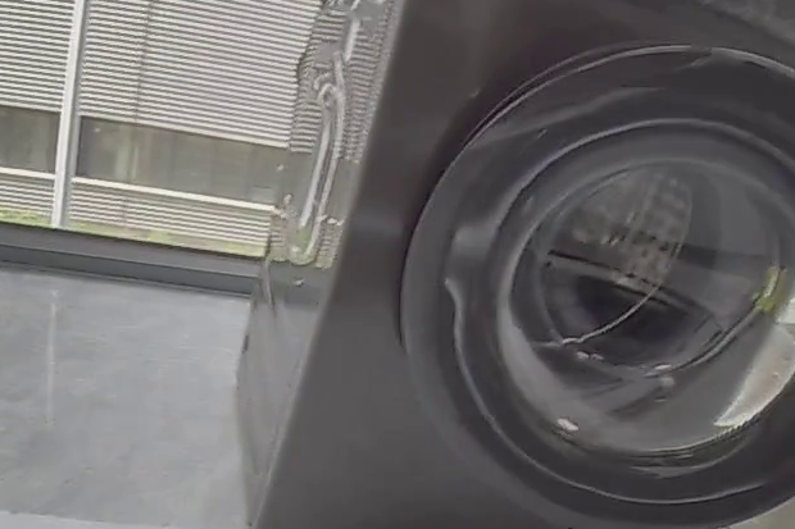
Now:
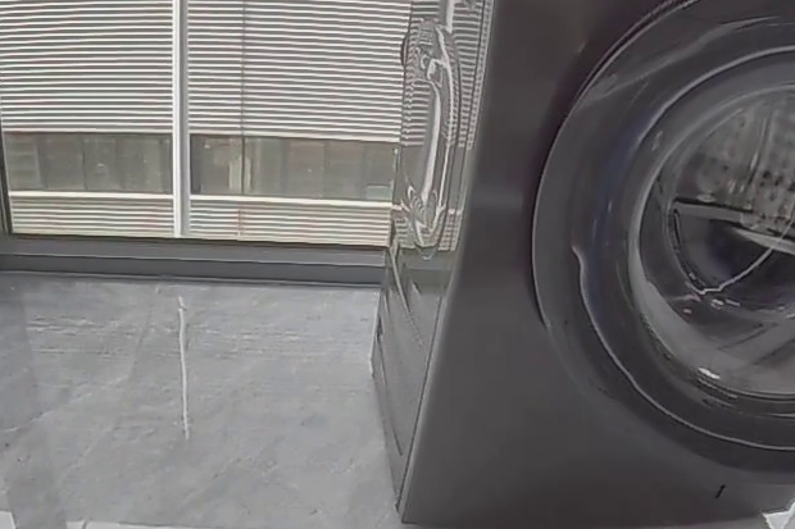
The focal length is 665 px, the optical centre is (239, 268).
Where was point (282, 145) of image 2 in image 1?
[173, 137]
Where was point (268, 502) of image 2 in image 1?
[120, 510]
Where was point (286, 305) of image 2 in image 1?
[157, 306]
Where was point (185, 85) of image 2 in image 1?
[79, 68]
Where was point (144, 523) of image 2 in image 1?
out of view
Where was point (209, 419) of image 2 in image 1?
[67, 418]
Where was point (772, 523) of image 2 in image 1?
out of view
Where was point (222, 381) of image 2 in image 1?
[84, 379]
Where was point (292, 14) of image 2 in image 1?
[197, 14]
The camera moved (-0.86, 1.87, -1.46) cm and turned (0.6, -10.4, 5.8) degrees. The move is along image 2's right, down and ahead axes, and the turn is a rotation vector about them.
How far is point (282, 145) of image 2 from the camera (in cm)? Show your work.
Match in image 1: (173, 137)
Lens distortion: small
With the camera's turn undone = (173, 137) rotated by (-0.6, 10.4, -5.8) degrees = (281, 146)
Shift in x = 281 - 282 = -1 px, too small to triangulate
Estimated depth ≈ 137.7 cm
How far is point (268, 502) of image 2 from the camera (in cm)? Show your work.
Match in image 1: (120, 510)
Lens distortion: too large to triangulate
Estimated depth ≈ 84.9 cm
